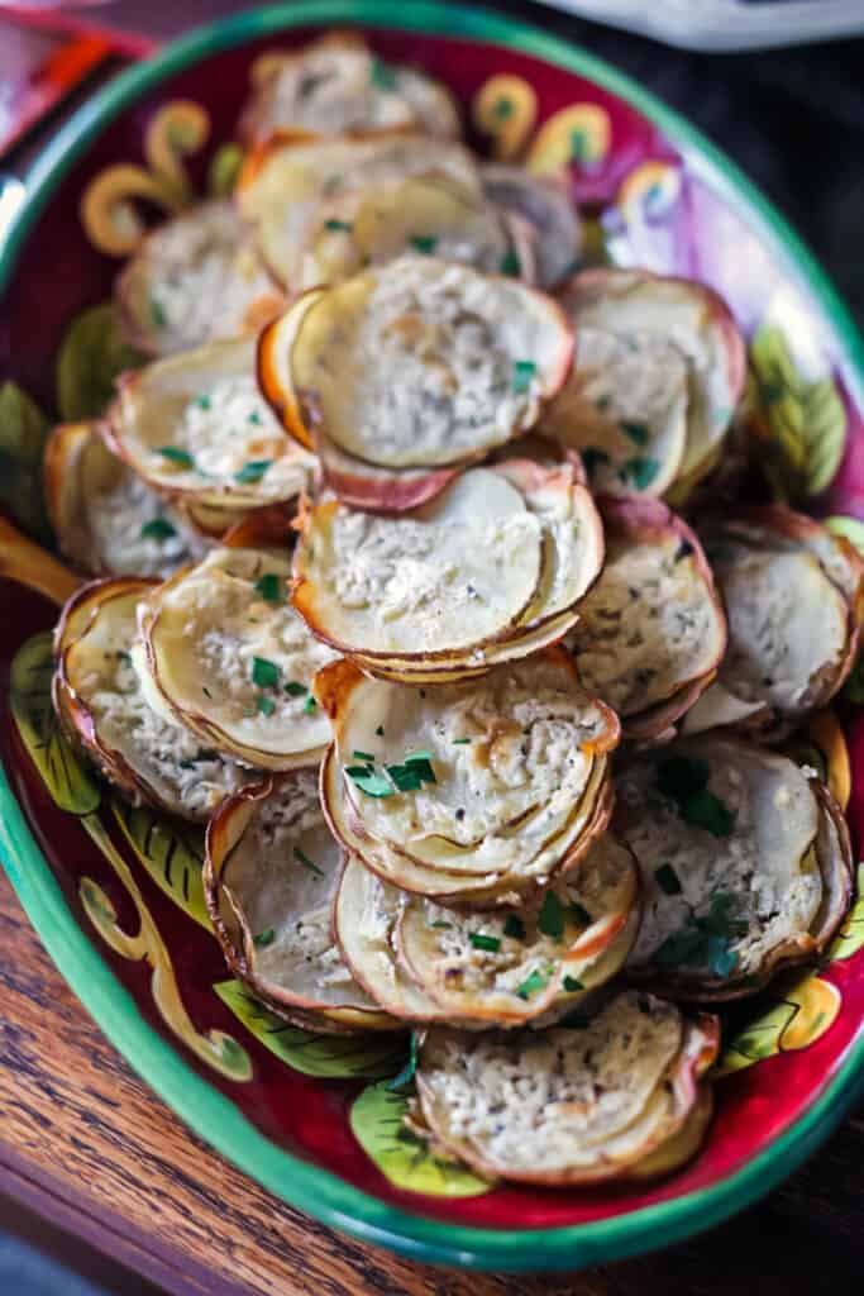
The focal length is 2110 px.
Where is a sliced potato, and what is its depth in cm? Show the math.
Pixel: (420, 363)
Opposite edges: (265, 373), (571, 353)
Span in the image = √((571 − 265)² + (373 − 353)²) = 307 px
Physical span ≈ 6.7 cm
Distance from the camera = focal length × physical span / span in the image = 2110 × 6.7 / 307 = 46.0 cm
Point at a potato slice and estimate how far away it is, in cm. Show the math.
Pixel: (564, 1091)
Opposite edges: (425, 1118), (707, 1066)
Span in the image = √((707 − 425)² + (1118 − 1066)²) = 287 px
Physical span ≈ 5.4 cm
Distance from the camera = focal length × physical span / span in the image = 2110 × 5.4 / 287 = 39.7 cm
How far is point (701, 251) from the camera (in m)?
0.531
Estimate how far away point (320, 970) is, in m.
0.417
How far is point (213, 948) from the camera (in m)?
0.428
